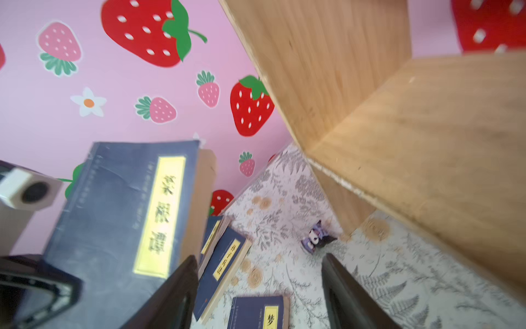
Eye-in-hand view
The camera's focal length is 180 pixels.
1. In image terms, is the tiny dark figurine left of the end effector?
No
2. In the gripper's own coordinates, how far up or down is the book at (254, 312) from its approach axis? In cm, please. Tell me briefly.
30.8 cm down in the tool frame.
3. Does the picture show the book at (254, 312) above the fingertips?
No.
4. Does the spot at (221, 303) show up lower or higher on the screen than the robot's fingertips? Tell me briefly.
The spot at (221, 303) is lower in the 2D image.
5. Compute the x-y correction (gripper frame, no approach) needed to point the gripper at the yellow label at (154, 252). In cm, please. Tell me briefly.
It's 8.3 cm to the left and 3.9 cm down.
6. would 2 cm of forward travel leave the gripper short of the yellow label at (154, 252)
Yes
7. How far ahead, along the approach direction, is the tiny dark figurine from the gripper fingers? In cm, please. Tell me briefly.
The tiny dark figurine: 19.0 cm.
